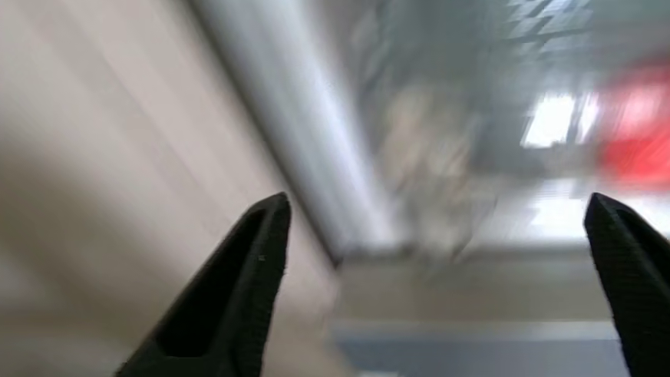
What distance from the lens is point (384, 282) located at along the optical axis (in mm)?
372

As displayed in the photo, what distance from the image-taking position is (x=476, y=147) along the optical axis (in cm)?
32.8

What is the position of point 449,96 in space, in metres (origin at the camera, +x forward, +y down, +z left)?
(0.303, -0.057, -0.071)

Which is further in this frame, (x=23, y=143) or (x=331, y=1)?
(x=23, y=143)

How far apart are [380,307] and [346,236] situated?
0.202 ft

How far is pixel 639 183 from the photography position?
30.1 cm

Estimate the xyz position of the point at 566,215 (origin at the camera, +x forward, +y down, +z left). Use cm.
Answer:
(32.9, 1.8, -16.2)

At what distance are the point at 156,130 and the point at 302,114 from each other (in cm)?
11.5

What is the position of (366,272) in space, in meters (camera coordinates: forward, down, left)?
(0.381, 0.065, -0.025)

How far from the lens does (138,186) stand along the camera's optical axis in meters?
0.408

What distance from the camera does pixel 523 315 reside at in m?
0.324

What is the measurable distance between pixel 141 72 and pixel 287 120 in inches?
3.55

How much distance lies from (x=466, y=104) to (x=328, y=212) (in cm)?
12.7

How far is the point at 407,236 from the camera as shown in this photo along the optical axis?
14.69 inches

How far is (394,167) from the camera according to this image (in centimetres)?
33.3

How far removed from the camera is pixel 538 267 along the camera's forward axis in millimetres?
343

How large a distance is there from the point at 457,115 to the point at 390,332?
0.163m

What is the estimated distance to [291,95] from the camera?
0.937 feet

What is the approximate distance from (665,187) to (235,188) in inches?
12.05
